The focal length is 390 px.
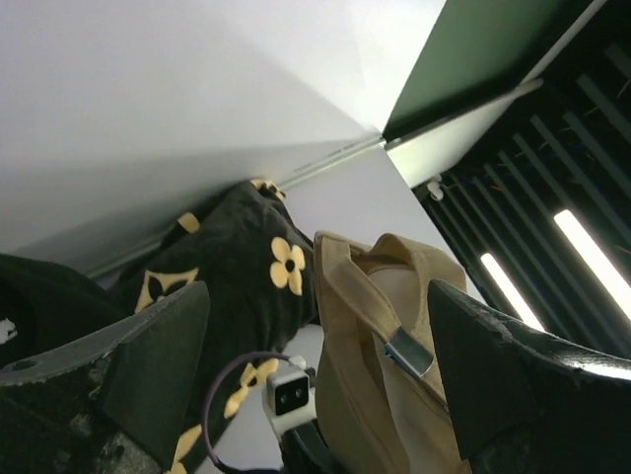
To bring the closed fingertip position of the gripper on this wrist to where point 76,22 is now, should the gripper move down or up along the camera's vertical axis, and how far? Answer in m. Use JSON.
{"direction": "up", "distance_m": 0.234}

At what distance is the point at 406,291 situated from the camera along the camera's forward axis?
204mm

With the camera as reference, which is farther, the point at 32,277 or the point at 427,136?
the point at 427,136

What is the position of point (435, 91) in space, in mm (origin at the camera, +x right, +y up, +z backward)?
(397, 506, -1338)

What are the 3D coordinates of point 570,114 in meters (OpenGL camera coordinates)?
(1.122, 0.551, -1.716)

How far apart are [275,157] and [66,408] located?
842 mm

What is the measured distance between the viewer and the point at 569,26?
1.424 m

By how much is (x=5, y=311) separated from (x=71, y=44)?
31.2cm

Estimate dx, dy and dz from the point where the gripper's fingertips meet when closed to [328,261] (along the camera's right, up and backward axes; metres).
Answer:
(0.006, 0.005, -0.064)

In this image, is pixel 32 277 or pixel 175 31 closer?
pixel 32 277

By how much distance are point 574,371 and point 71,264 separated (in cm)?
93.5

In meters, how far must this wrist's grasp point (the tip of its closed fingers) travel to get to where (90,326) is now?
0.186

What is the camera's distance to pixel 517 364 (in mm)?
80

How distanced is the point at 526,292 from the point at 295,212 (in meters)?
1.996

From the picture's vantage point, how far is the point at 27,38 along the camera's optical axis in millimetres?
369

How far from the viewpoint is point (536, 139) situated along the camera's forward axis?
76.13 inches

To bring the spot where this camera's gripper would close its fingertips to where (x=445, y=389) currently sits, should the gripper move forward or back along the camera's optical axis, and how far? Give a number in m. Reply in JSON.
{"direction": "back", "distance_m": 0.024}

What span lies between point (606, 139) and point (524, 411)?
2045 mm

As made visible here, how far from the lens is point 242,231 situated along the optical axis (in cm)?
74.9

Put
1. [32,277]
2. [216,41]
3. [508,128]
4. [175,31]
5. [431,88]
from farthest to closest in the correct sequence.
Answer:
1. [508,128]
2. [431,88]
3. [216,41]
4. [175,31]
5. [32,277]

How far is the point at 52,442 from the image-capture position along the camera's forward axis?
0.062 meters

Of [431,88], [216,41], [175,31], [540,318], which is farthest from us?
[540,318]

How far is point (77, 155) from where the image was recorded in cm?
53.0

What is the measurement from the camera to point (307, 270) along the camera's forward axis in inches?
31.09

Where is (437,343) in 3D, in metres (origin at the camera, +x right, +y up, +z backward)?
(0.040, -0.037, -0.133)

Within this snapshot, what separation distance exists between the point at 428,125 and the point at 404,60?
776 millimetres
